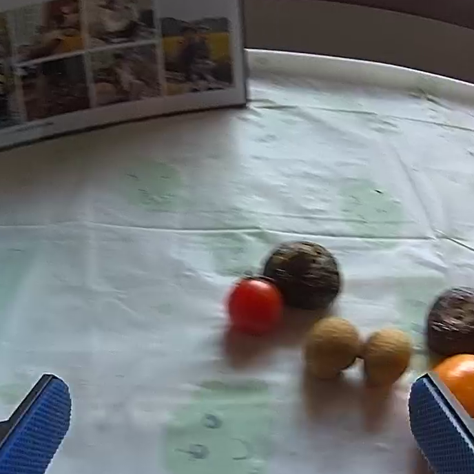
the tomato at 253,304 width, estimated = 2.6 cm
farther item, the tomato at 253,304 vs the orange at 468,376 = the tomato
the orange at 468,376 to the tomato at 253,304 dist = 10.1 cm
